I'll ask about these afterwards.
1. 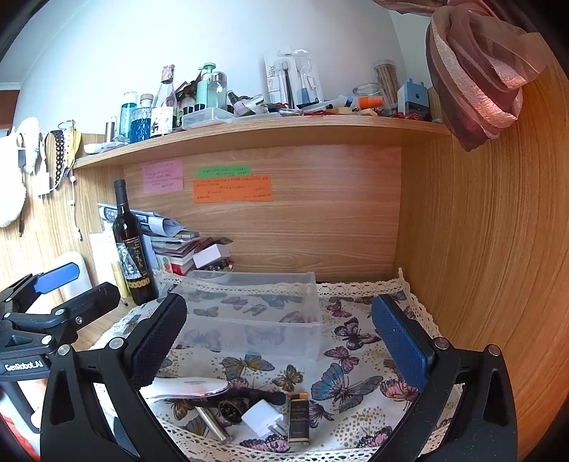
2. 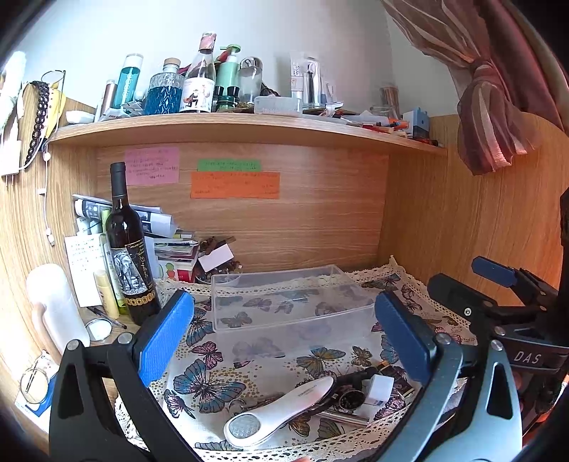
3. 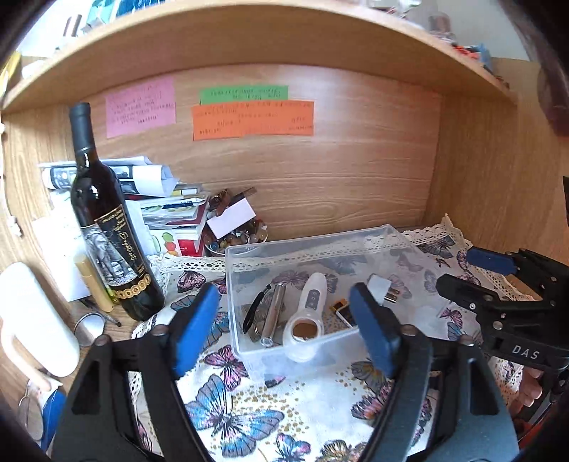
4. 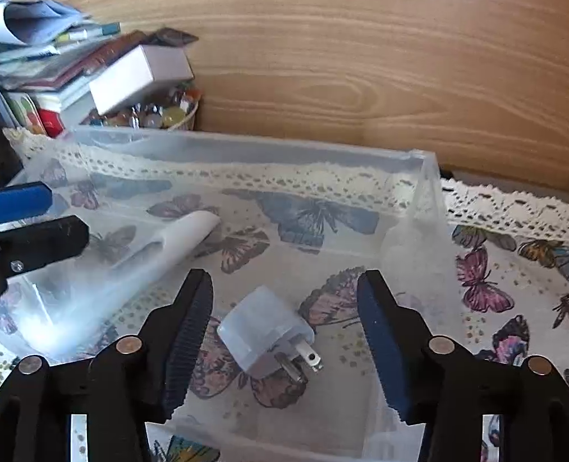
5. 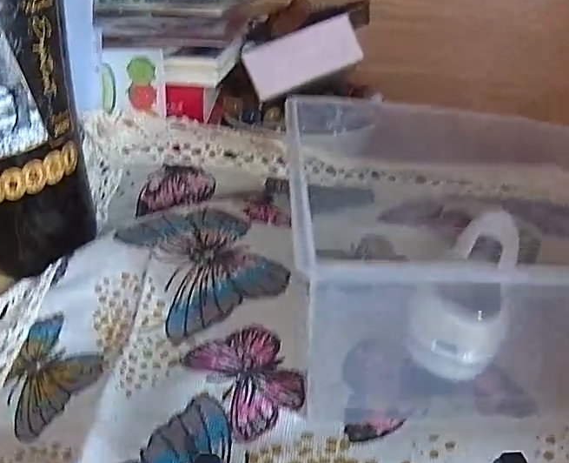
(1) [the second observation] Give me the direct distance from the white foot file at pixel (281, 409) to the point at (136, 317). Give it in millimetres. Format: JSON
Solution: {"answer_mm": 300}
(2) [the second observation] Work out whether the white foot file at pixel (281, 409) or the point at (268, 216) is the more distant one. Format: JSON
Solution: {"answer": "point at (268, 216)"}
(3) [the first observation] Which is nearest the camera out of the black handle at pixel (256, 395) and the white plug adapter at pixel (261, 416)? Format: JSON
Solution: {"answer": "white plug adapter"}
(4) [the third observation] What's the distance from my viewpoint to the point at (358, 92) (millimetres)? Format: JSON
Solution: {"answer_mm": 328}
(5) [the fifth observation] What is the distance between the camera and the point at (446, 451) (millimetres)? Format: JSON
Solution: {"answer_mm": 172}
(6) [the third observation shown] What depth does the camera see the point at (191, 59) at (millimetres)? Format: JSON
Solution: {"answer_mm": 208}
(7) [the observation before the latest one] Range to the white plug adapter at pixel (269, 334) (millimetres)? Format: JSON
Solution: {"answer_mm": 156}
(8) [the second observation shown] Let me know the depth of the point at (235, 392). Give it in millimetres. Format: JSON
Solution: {"answer_mm": 222}
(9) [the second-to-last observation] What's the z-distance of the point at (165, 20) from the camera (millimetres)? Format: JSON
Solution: {"answer_mm": 274}
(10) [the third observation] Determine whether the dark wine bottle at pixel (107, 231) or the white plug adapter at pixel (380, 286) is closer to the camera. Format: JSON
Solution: {"answer": "dark wine bottle"}
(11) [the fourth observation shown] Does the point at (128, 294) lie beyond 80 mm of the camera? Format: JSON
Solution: {"answer": true}
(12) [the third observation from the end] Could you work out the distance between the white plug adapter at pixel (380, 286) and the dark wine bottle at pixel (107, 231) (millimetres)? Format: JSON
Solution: {"answer_mm": 337}
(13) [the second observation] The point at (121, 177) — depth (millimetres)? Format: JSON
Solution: {"answer_mm": 266}
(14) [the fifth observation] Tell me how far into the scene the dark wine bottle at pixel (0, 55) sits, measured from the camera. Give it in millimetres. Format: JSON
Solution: {"answer_mm": 211}
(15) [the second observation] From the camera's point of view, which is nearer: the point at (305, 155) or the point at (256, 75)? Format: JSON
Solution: {"answer": "point at (256, 75)"}
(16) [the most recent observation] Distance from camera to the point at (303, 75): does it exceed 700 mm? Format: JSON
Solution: {"answer": false}
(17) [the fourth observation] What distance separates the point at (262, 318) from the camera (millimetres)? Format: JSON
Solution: {"answer_mm": 162}
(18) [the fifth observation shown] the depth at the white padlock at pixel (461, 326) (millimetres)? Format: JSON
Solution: {"answer_mm": 163}
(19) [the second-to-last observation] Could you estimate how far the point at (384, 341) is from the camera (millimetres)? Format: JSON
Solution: {"answer_mm": 87}
